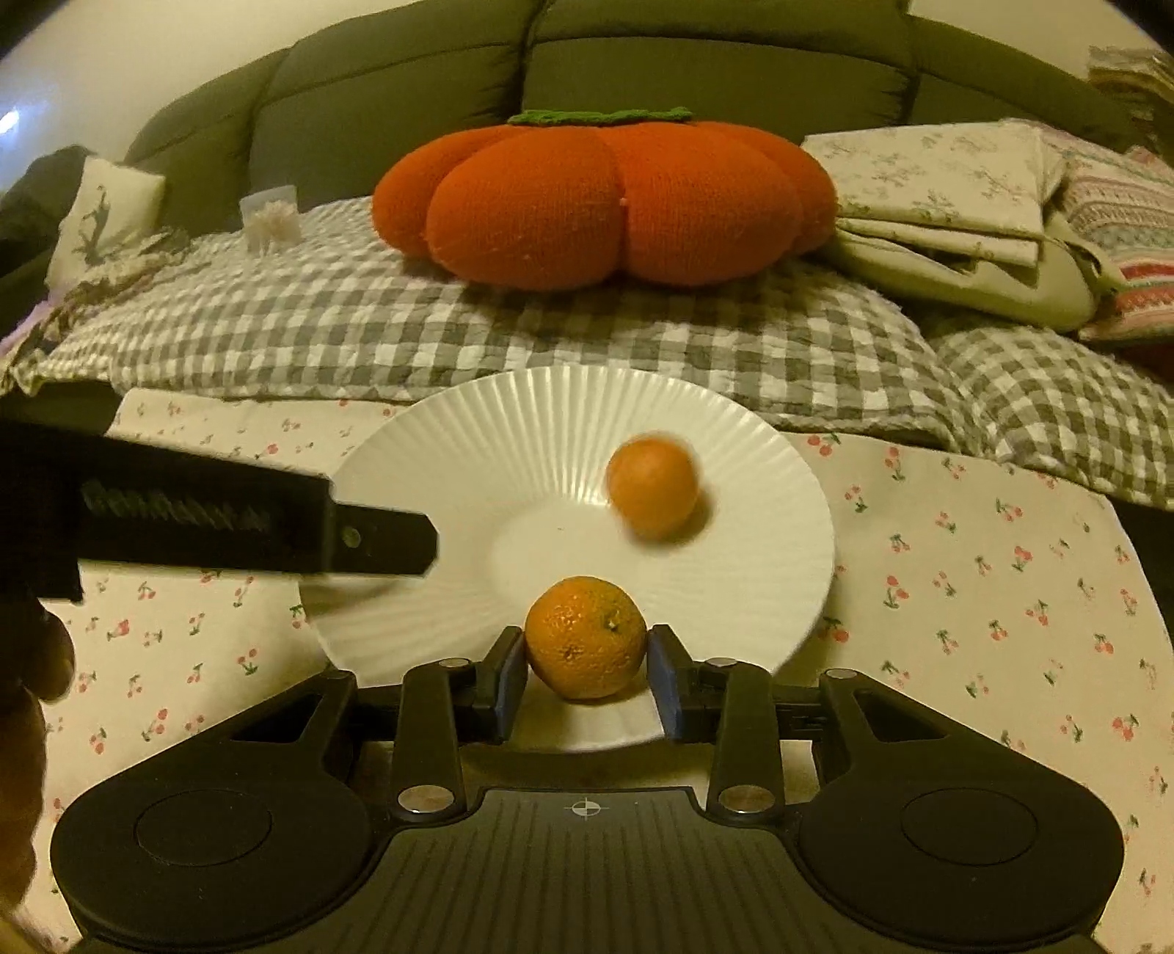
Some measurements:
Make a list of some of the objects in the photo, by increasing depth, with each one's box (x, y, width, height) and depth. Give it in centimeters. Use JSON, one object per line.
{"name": "white plate", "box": [304, 366, 530, 385], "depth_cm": 26.9}
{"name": "orange pumpkin cushion", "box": [373, 110, 463, 181], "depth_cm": 27.9}
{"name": "folded floral fabric", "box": [803, 123, 257, 116], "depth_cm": 33.1}
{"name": "checkered blanket", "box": [18, 200, 964, 254], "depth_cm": 35.6}
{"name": "clear plastic container", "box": [239, 185, 63, 70], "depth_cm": 49.5}

